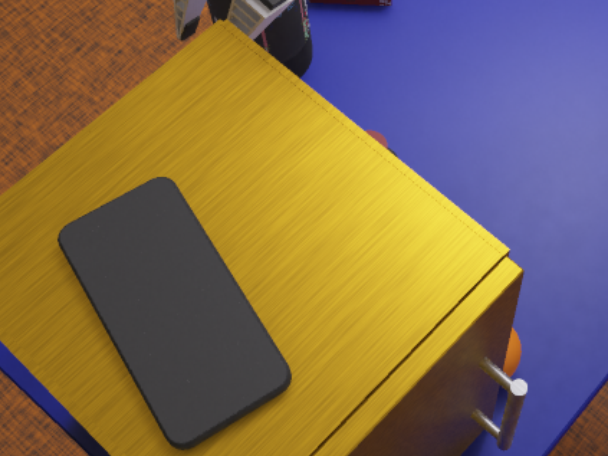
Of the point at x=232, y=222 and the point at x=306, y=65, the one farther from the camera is the point at x=306, y=65.
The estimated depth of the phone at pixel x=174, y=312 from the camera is 62.3 cm.
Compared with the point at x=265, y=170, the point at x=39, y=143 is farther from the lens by 146.5 cm.
